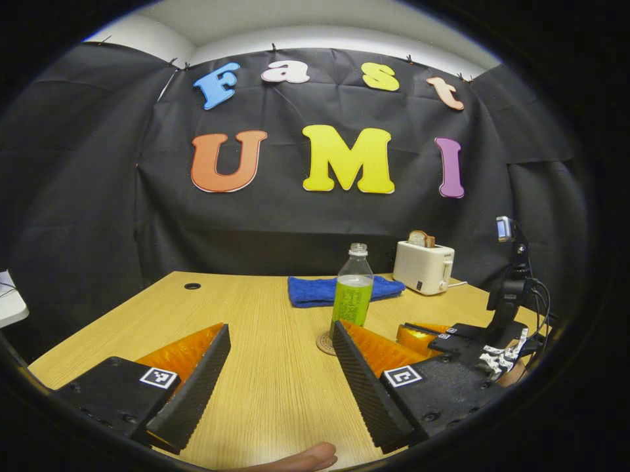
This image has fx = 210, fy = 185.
- measured depth of the bottle at column 352, row 288: 0.29 meters.
- measured depth of the surface at column 398, row 314: 0.43 meters.
- measured depth of the surface at column 253, row 88: 0.67 meters.
- measured depth of the surface at column 353, row 174: 0.69 meters.
